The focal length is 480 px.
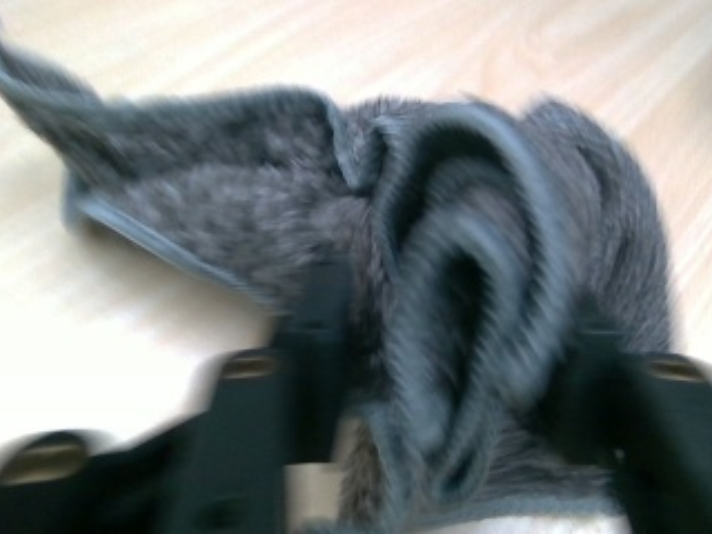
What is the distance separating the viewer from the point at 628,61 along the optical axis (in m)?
0.25

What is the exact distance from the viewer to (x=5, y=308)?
0.16m

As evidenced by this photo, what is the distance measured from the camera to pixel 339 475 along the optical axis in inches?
4.52

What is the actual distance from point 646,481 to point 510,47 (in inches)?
9.39

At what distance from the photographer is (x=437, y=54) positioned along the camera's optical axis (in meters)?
0.24

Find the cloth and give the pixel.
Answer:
(452, 254)

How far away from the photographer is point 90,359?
0.491 ft

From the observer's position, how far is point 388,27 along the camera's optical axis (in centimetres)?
24.9

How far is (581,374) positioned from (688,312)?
0.428 feet

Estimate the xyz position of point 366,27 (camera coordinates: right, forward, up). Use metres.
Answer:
(0.006, 0.248, 0.123)

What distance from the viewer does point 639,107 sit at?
0.751 ft

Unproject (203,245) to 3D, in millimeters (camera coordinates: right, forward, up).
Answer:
(-44, 145, 6)

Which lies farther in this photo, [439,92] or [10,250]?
[439,92]

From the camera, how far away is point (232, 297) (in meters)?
0.16

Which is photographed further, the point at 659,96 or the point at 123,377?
the point at 659,96

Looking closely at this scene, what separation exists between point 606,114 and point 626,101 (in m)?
0.02

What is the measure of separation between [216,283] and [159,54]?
127mm
